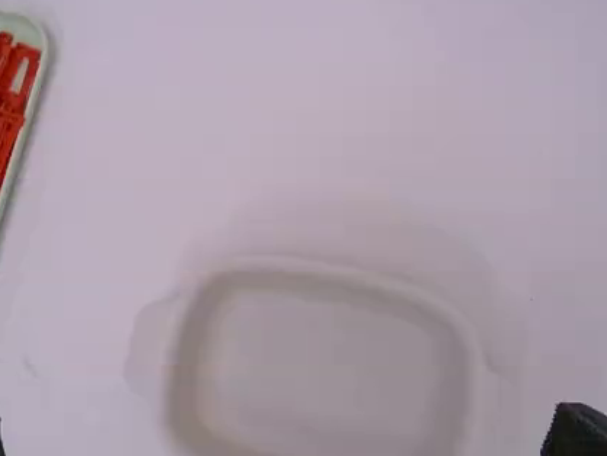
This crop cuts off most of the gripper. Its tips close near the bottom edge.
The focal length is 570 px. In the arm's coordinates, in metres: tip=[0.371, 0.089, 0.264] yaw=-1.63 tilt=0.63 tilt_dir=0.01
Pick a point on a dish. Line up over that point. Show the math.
Dish: pixel (317, 372)
Spot straight below the gripper: (301, 362)
Error right in the picture ≈ 0.010 m
Error up in the picture ≈ -0.006 m
Picture right, in the arm's axes = (cos(yaw), sin(yaw)) = (cos(-1.63), sin(-1.63)) = (-0.059, -0.998)
Picture up, in the arm's axes = (-sin(yaw), cos(yaw)) = (0.998, -0.059)
Move = error right × picture right + error up × picture up = 0.010 × (-0.059, -0.998) + (-0.006) × (0.998, -0.059) = (-0.007, -0.010) m
Goal = tip + move = (0.371, 0.089) + (-0.007, -0.010) = (0.364, 0.079) m
Distance to move = √((-0.007)² + (-0.010)²) = 0.012 m
Lined up before the move (within 0.02 m)? 0.012 < 0.02, so yes
